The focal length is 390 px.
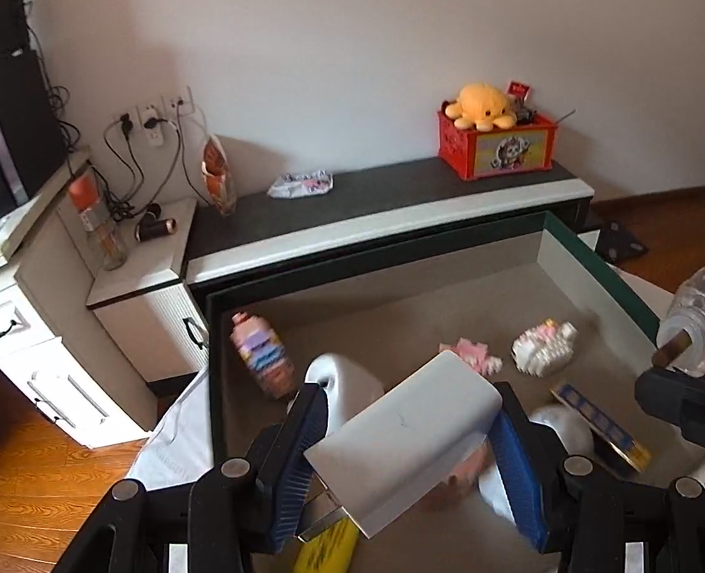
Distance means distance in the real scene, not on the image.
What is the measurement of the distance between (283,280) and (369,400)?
112mm

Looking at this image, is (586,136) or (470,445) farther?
(586,136)

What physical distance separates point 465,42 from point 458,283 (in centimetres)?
105.6

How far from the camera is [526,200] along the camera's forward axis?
3.240 feet

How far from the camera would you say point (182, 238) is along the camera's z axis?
0.976 meters

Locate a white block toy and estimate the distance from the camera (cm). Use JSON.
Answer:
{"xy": [545, 347], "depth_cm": 23.0}

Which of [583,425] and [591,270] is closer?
[583,425]

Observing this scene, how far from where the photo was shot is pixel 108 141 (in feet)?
3.126

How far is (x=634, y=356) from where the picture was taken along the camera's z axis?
22.3 centimetres

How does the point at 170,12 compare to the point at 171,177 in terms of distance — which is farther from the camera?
the point at 171,177

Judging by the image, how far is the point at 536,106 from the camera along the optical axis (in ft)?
3.896

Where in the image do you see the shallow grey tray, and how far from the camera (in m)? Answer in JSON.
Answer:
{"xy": [575, 272], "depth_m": 0.276}

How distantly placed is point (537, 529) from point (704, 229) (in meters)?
2.296

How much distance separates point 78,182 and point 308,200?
645 millimetres

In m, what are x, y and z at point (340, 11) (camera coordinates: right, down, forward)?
(-0.060, -0.768, 0.897)

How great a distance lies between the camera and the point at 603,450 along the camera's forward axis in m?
0.184

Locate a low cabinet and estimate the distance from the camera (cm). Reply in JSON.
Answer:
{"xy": [385, 204], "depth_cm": 103.6}

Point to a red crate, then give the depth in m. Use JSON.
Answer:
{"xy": [497, 146], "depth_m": 1.031}

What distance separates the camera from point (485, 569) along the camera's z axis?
0.159 meters

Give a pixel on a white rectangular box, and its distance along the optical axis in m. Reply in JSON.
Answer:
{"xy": [404, 437], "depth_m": 0.088}

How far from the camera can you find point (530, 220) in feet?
0.979

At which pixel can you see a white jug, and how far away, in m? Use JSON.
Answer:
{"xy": [344, 381], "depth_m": 0.202}

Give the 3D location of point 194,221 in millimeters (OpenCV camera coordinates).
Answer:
(-485, -195, 1111)
